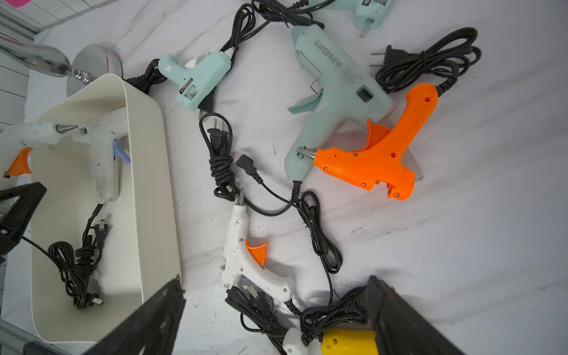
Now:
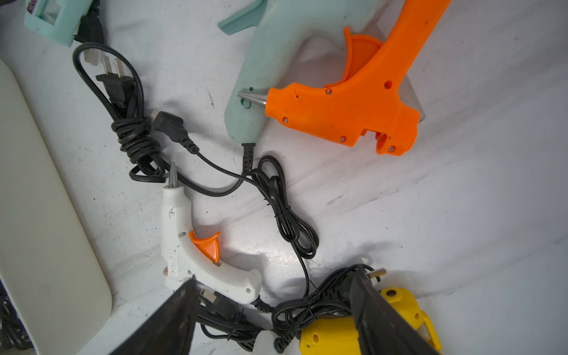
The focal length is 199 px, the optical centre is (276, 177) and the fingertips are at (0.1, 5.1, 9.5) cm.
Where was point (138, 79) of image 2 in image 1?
[231, 133]
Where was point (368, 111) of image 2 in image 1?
[380, 169]
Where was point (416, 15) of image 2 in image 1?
[410, 118]
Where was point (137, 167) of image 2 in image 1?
[218, 188]
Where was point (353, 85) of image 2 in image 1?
[371, 153]
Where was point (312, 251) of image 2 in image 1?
[337, 268]
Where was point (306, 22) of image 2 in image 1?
[343, 113]
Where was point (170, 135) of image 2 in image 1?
[246, 170]
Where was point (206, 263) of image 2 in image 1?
[255, 265]
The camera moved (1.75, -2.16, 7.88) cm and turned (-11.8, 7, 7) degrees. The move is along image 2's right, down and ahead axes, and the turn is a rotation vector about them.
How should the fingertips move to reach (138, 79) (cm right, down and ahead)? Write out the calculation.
Same point in image 1: (231, 133)
Lens distortion: small
Corrected for the turn = (231, 133) rotated by (11.8, -7, -7) degrees = (192, 93)
Shift in x = 192 - 138 = 54 px
Pixels from centre = 192 - 276 = -84 px
Depth = (focal length * move right - pixels from centre * move ahead) / shift = (199 * 1.75 - (-84) * 7.88) / 54 = (348.25 - (-661.92)) / 54 = 1010.17 / 54 = 18.7 cm
Right of the camera: about -13.1 cm
Down from the camera: about -8.6 cm
From the fingertips = (right, down, depth) - fingertips = (-13.1, -8.6, 18.7) - (0.1, 5.1, 9.5) = (-13.2, -13.7, 9.2) cm
Between the fingers? no
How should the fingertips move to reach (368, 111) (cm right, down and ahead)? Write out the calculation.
Same point in image 1: (380, 169)
Lens distortion: small
Corrected for the turn = (380, 169) rotated by (11.8, -7, -7) degrees = (350, 118)
Shift in x = 350 - 368 = -18 px
Pixels from centre = 350 - 276 = 74 px
Depth = (focal length * move right - pixels from centre * move ahead) / shift = (199 * 1.75 - 74 * 7.88) / (-18) = (348.25 - 583.12) / (-18) = -234.87 / (-18) = 13.0 cm
Right of the camera: about 6.0 cm
Down from the camera: about -4.0 cm
From the fingertips = (right, down, depth) - fingertips = (6.0, -4.0, 13.0) - (0.1, 5.1, 9.5) = (5.9, -9.1, 3.5) cm
Between the fingers? no
